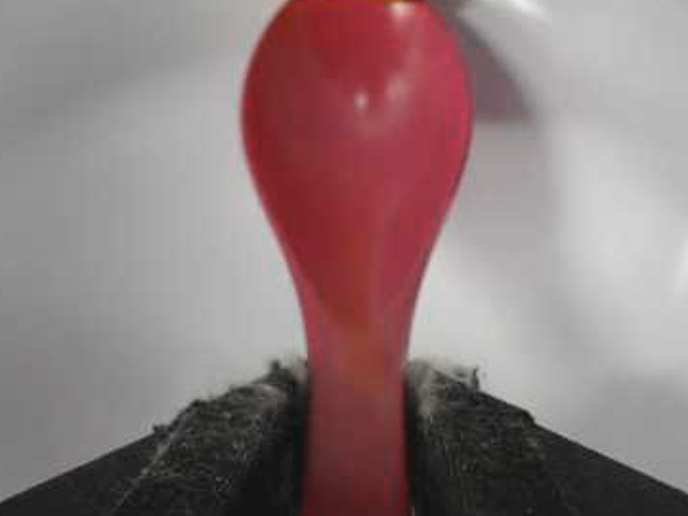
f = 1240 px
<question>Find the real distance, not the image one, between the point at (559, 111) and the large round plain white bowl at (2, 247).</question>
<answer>0.101 m or so.</answer>
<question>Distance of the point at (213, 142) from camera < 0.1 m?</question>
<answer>No.</answer>
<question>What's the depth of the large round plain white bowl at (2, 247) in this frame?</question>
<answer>0.221 m from the camera.</answer>
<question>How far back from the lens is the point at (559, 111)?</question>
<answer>0.223 m.</answer>
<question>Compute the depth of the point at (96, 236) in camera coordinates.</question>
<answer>It's roughly 0.231 m from the lens.</answer>
